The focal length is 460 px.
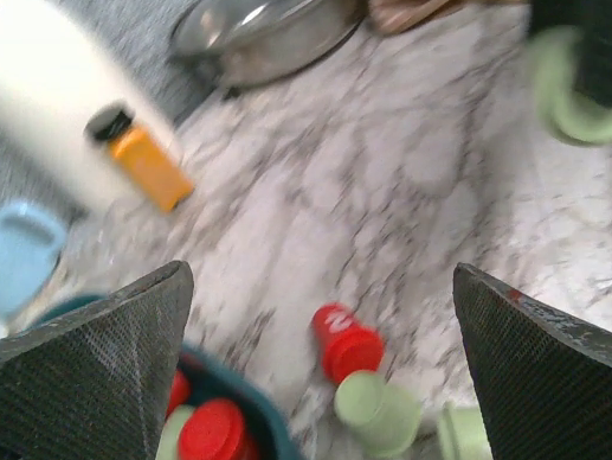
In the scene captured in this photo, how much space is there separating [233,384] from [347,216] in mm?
174

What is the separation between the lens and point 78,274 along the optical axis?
0.464 m

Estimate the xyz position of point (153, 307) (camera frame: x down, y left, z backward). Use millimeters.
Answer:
(20, 40, -123)

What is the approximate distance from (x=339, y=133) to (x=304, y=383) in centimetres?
24.2

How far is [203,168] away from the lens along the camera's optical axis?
499 mm

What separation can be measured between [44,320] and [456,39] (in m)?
0.437

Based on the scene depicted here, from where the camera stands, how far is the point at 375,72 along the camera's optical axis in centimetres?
48.0

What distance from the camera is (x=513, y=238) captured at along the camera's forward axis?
0.929 feet

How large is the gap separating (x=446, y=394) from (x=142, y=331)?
0.179 meters

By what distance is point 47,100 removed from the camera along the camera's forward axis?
1.355ft

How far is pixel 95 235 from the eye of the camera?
497 mm

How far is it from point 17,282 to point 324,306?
0.327 meters

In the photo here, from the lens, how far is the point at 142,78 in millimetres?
634

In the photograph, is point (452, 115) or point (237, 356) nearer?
point (237, 356)

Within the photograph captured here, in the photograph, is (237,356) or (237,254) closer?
(237,356)

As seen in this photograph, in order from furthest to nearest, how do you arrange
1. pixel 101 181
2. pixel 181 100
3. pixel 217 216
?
pixel 181 100 > pixel 101 181 > pixel 217 216

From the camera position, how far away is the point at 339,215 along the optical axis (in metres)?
0.363

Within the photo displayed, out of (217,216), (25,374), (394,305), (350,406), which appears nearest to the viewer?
(25,374)

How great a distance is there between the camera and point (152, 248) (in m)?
0.441

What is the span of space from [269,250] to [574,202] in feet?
0.719

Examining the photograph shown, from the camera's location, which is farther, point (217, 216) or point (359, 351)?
point (217, 216)

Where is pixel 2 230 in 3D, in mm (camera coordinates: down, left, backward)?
(0, 280, -437)

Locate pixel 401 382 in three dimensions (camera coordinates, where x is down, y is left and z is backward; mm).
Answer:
(84, -53, -255)
